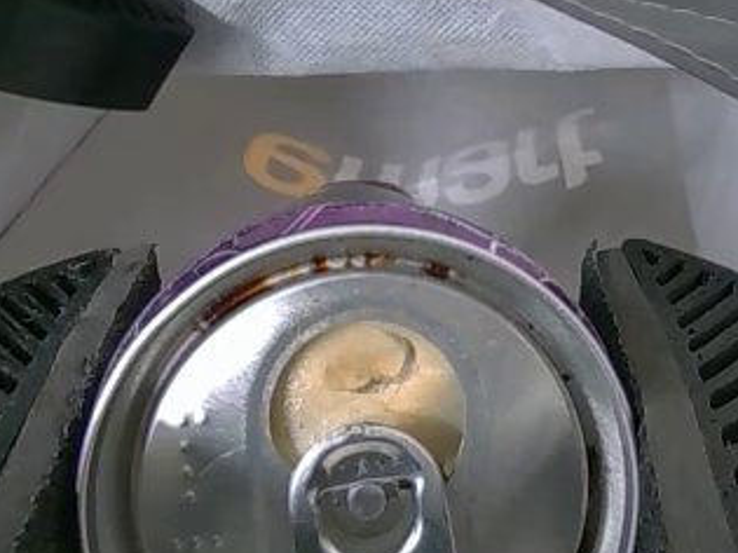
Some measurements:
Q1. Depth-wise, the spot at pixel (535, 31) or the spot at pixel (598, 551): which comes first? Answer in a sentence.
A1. Between the spot at pixel (535, 31) and the spot at pixel (598, 551), the one more in the foreground is the spot at pixel (598, 551).

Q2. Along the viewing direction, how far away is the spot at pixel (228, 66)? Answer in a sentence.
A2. In this image, the depth of the spot at pixel (228, 66) is roughly 0.203m.

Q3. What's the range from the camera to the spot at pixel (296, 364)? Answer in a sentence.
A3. The distance from the camera to the spot at pixel (296, 364) is 0.093m.

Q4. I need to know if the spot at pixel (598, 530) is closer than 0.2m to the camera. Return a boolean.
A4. true

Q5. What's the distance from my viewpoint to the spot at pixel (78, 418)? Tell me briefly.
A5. The spot at pixel (78, 418) sits 0.092m from the camera.

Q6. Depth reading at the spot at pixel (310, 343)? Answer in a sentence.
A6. From where the picture was taken, the spot at pixel (310, 343) is about 0.092m away.

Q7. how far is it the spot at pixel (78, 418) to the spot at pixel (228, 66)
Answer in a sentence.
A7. The estimated distance from the spot at pixel (228, 66) to the spot at pixel (78, 418) is 0.126m.

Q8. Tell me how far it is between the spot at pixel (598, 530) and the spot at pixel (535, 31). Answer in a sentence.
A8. The direct distance between the spot at pixel (598, 530) and the spot at pixel (535, 31) works out to 0.115m.

